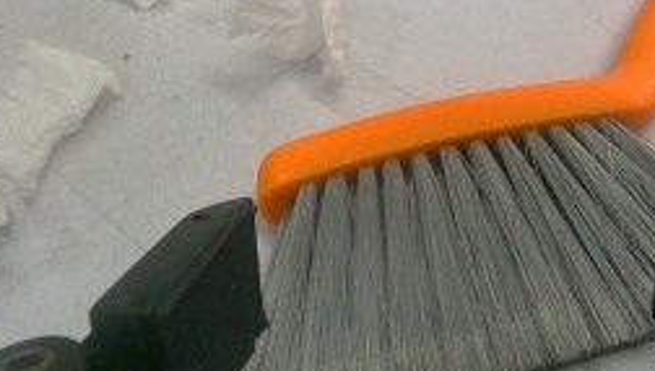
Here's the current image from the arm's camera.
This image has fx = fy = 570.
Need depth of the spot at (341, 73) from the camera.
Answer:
19.7 centimeters
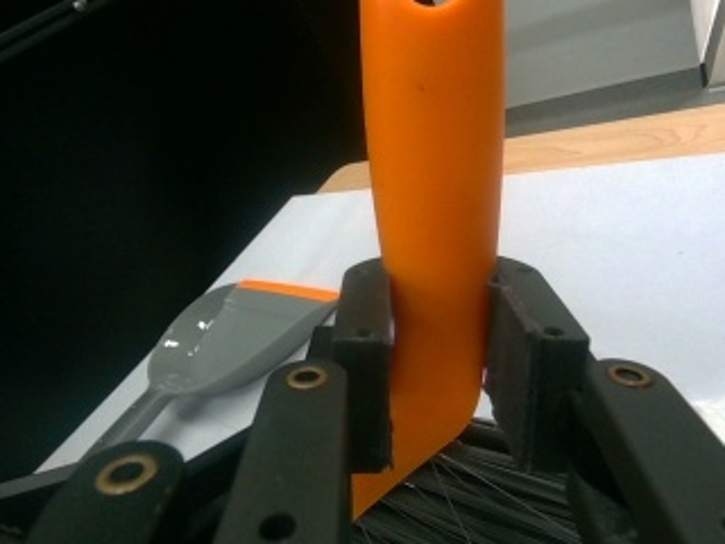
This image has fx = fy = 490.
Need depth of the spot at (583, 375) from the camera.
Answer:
7.2 centimeters
